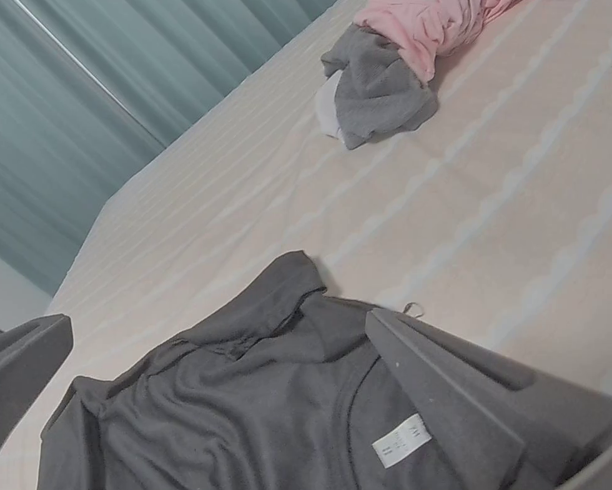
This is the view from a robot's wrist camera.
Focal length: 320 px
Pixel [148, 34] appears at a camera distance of 1.13 metres.
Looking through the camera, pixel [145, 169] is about 1.22 metres away.
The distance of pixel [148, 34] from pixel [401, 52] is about 1.34 metres.
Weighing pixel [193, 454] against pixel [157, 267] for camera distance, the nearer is pixel [193, 454].
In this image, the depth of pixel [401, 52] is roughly 0.35 metres.
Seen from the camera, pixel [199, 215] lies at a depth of 0.58 metres.
